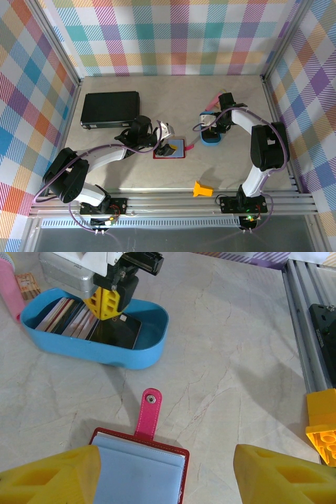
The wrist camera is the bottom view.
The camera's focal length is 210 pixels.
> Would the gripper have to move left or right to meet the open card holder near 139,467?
Left.
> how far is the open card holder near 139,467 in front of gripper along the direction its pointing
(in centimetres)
7.3 centimetres.
